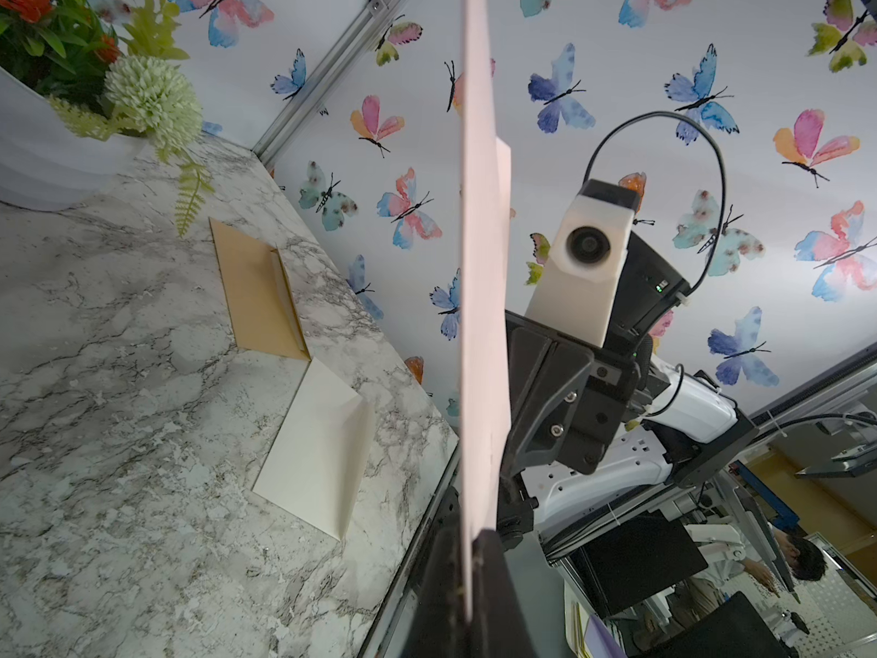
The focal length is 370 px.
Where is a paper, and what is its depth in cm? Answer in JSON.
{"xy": [309, 478], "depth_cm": 42.4}
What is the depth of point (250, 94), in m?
0.689
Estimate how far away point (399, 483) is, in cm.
55.1
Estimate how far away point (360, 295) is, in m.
0.871
